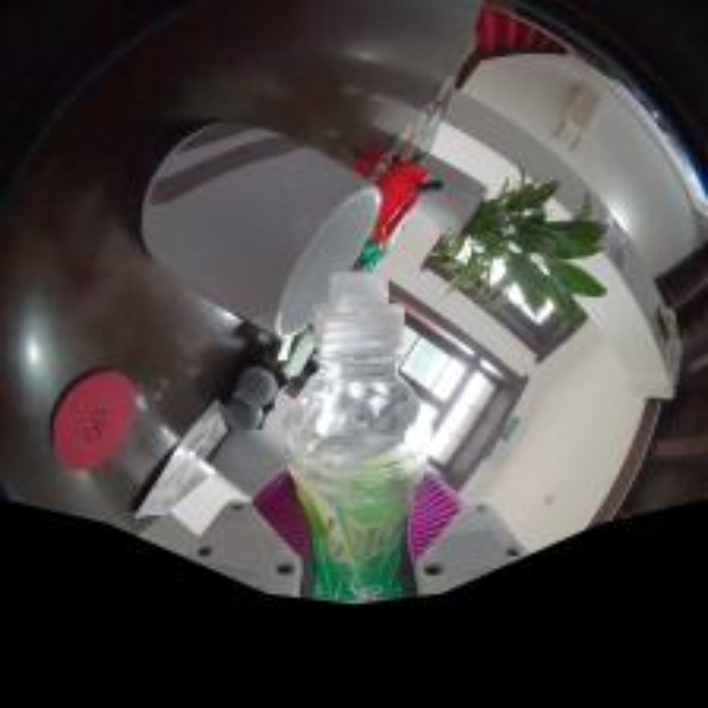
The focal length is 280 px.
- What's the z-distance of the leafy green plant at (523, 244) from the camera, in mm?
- 441 mm.
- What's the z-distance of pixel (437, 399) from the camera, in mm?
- 3619 mm.
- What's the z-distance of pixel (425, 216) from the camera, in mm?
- 525 mm.
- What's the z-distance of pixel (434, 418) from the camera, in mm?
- 3637 mm.
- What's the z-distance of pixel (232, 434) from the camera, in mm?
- 469 mm.
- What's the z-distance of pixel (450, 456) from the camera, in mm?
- 3604 mm.
